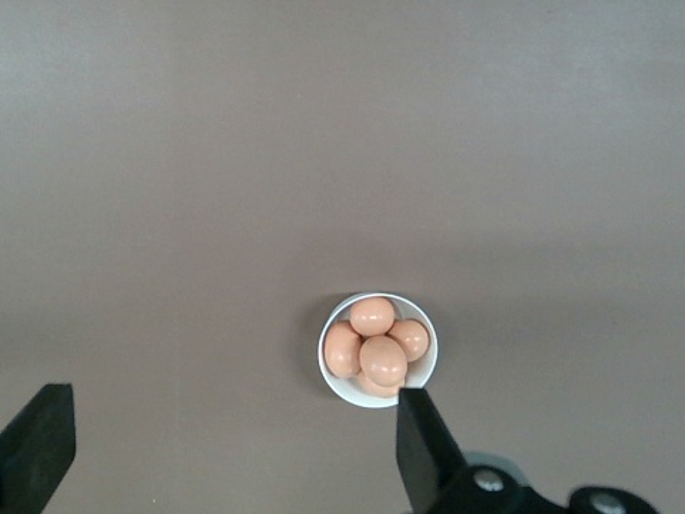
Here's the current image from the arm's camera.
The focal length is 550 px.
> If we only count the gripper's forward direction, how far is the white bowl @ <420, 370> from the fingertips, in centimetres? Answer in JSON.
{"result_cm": 36.9}
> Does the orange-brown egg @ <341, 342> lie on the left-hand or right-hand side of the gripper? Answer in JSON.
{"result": "right"}
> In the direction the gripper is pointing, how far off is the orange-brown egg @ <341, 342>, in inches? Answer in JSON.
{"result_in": 14.5}
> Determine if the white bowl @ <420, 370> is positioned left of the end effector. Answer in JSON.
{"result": false}
